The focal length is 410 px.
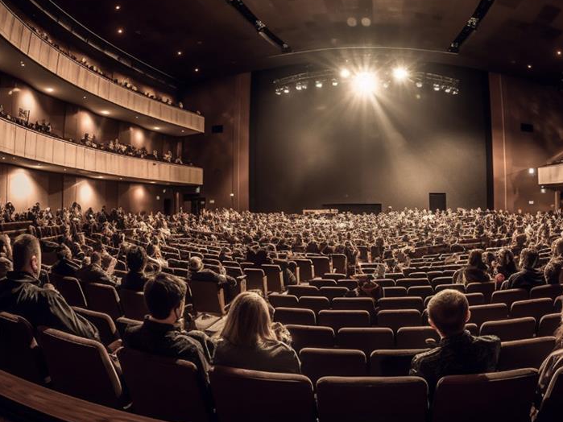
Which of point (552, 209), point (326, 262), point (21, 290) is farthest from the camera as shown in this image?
point (552, 209)

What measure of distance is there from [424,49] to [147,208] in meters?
19.1

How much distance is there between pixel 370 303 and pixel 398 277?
2.34m

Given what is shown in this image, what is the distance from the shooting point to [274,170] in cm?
2758

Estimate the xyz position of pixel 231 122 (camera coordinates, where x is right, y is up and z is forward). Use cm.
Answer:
(-313, 589, 2805)

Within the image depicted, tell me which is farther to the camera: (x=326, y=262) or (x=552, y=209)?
(x=552, y=209)

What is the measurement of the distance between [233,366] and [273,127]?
85.8 feet

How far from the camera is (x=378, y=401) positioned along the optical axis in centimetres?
181

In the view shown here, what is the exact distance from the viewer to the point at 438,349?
6.93 feet

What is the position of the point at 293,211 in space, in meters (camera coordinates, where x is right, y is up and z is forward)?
(0.91, -0.01, 27.06)

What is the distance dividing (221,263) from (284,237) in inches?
199

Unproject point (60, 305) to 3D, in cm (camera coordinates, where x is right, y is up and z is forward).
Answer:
(-149, -65, 309)

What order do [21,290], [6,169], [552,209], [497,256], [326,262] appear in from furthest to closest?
[552,209] > [6,169] > [326,262] > [497,256] > [21,290]

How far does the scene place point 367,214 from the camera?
23564 mm

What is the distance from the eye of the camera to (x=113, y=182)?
81.9ft

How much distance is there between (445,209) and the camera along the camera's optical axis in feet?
82.3

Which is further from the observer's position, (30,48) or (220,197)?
(220,197)

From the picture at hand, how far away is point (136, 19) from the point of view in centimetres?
2017

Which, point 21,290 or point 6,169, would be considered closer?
point 21,290

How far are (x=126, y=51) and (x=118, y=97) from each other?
3.81 metres

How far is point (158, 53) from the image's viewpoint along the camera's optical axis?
2422 cm

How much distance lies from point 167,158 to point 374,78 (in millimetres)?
13761

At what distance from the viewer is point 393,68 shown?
23.9 metres
